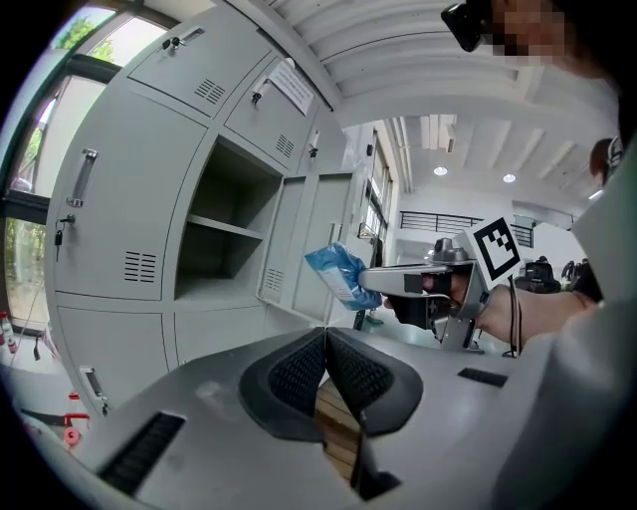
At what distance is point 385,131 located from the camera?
3334 mm

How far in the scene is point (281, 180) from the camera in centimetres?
48.8

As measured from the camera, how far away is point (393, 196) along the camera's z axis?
5.773 meters

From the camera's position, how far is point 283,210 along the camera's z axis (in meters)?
0.474

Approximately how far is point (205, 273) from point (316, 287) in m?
0.534

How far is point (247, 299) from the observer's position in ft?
1.413

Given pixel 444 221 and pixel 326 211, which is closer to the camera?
pixel 326 211

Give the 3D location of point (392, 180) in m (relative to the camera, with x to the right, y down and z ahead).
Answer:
(3.065, -3.165, 5.685)

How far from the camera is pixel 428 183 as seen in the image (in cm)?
543.4

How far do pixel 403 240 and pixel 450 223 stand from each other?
2.120 m

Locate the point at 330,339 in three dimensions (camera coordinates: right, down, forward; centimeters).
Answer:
(0.7, 5.8, 9.6)

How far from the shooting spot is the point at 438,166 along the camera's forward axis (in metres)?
4.355

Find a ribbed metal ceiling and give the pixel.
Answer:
(397, 64)

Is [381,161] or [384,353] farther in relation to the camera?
[381,161]

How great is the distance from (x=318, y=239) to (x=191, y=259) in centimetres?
60.8

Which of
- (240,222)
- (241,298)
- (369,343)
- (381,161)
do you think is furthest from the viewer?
(381,161)

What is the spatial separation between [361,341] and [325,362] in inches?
1.54

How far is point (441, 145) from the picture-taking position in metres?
3.453
